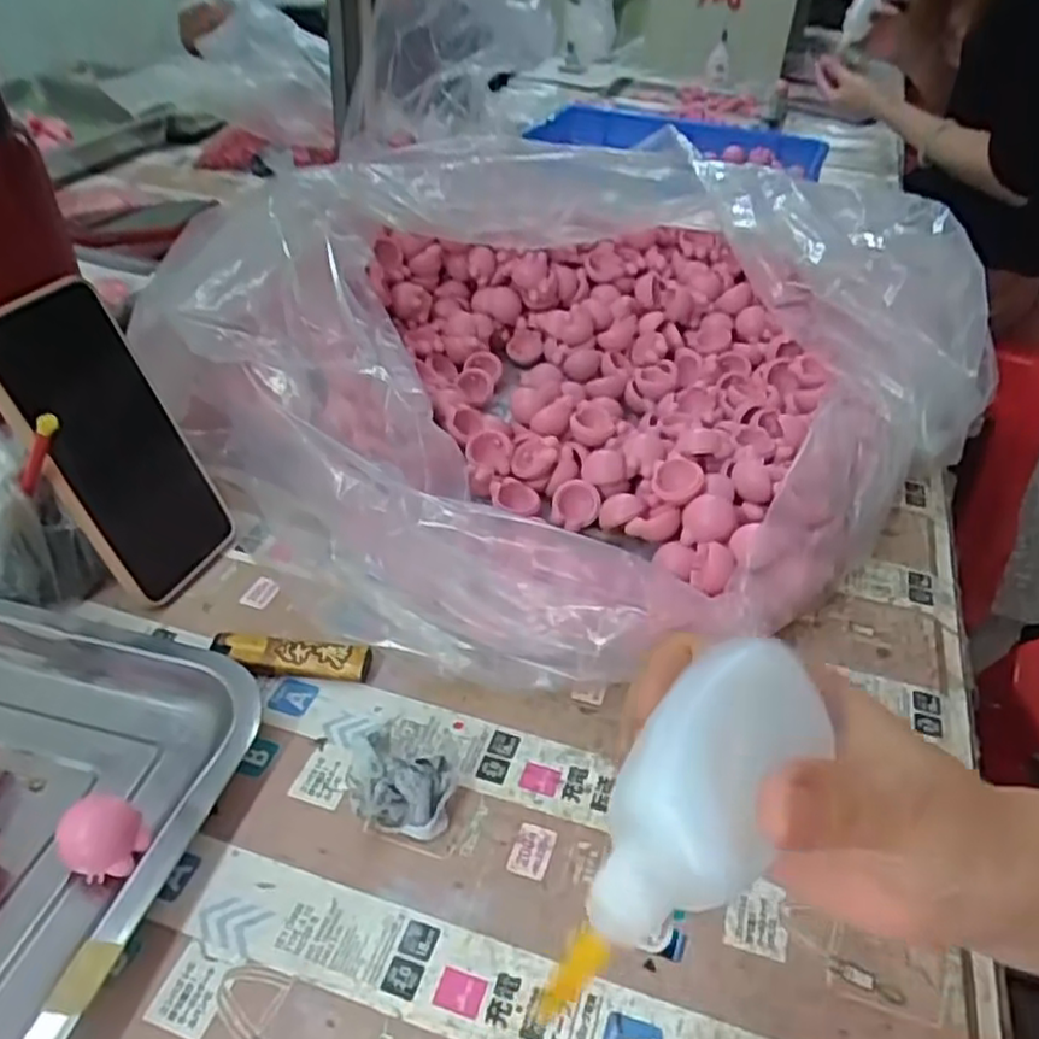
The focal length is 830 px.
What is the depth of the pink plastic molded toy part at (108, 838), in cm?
33.0
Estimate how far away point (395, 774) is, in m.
0.344
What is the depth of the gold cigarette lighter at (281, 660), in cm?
42.1
